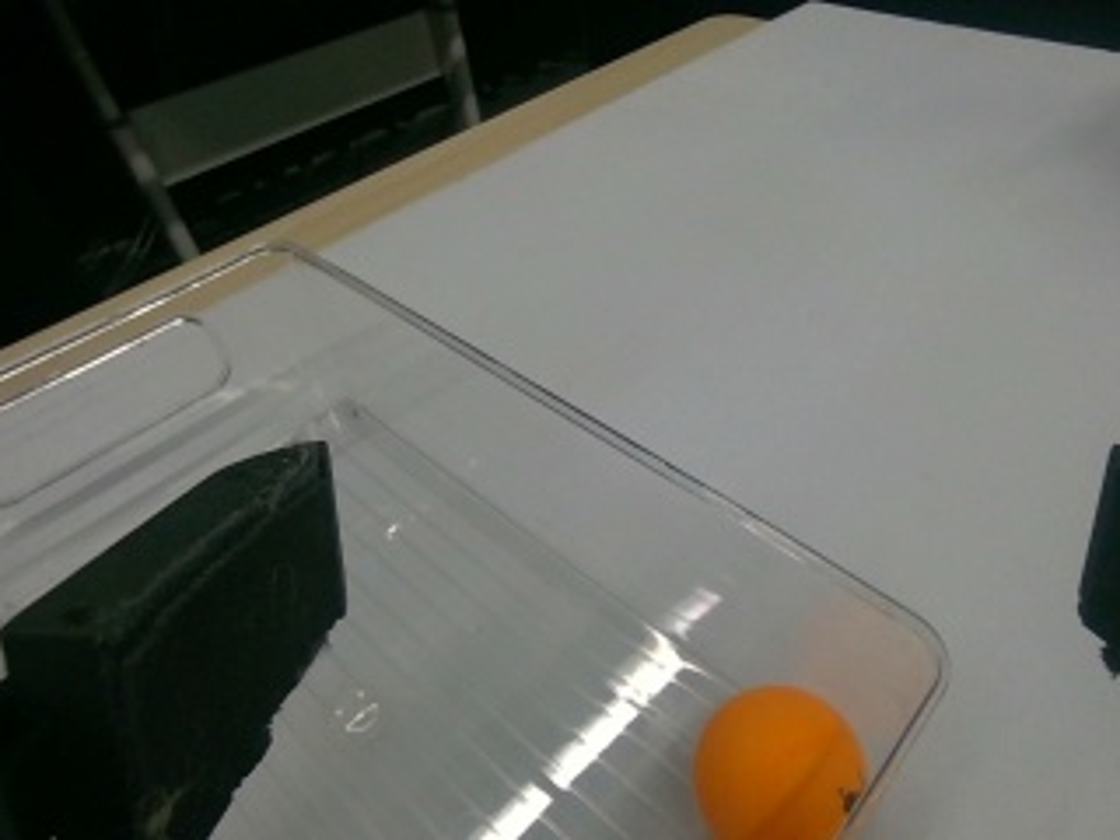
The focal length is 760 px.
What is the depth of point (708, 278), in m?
0.379
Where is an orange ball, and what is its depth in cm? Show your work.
Position in the image: (782, 761)
Endpoints: (694, 763), (862, 763)
Span in pixels = 862 − 694 = 168 px
Physical span ≈ 3.8 cm
Distance = focal length × physical span ÷ span in pixels = 760 × 3.8 ÷ 168 = 17.2 cm
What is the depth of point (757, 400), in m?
0.312
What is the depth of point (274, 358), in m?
0.356
